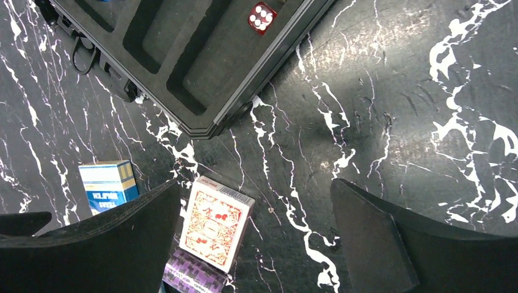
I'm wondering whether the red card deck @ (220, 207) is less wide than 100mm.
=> yes
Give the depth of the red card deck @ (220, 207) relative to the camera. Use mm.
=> 271mm
